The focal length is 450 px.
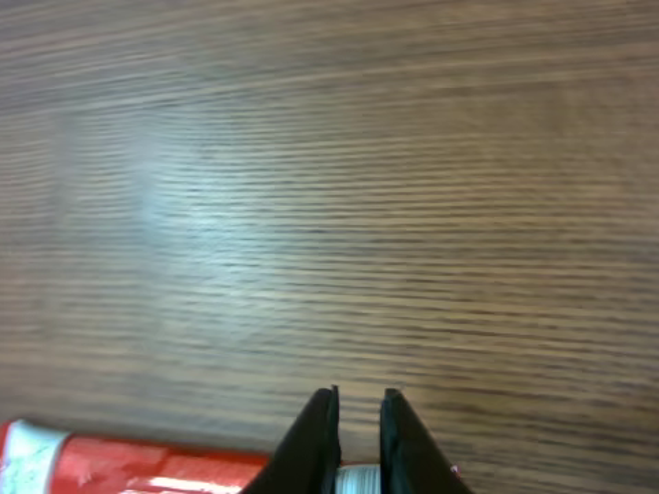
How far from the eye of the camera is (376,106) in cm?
13.7

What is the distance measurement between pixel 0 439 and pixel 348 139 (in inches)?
6.30

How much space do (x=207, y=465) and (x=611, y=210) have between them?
0.138m

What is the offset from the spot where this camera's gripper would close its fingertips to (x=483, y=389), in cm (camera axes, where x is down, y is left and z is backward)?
(0.5, -3.7, -2.6)

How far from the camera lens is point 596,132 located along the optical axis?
0.118 m

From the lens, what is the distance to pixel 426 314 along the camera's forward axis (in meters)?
0.127

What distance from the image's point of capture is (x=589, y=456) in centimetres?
11.1

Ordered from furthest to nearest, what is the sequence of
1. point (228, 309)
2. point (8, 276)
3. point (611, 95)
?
point (8, 276) > point (228, 309) > point (611, 95)

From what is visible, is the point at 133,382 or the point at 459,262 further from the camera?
the point at 133,382

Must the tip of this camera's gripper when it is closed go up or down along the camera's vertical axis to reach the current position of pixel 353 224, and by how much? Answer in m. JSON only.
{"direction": "up", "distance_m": 0.041}

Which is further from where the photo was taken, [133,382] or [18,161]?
[18,161]

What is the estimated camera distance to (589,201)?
0.117 m

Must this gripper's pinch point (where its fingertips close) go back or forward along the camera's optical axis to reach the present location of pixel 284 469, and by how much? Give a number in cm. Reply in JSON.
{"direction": "back", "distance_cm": 3.4}

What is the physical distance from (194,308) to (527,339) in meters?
0.103

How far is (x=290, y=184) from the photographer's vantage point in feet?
0.469

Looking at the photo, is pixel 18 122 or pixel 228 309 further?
pixel 18 122

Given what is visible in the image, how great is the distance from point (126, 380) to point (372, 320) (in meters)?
0.086

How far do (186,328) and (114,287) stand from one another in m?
0.031

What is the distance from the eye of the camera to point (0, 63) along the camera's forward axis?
18.3cm

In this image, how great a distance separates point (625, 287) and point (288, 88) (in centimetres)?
11.6

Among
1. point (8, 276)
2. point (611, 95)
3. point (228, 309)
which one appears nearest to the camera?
point (611, 95)

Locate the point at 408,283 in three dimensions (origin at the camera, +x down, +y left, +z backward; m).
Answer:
(0.011, -0.023, -0.129)

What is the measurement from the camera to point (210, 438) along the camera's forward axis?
0.467 ft

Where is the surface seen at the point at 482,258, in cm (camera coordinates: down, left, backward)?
(0.3, -4.4, -12.4)

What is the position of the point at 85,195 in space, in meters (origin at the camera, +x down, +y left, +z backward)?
(-0.019, 0.087, -0.165)

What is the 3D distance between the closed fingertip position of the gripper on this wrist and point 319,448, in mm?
29

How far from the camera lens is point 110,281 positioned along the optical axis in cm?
15.9
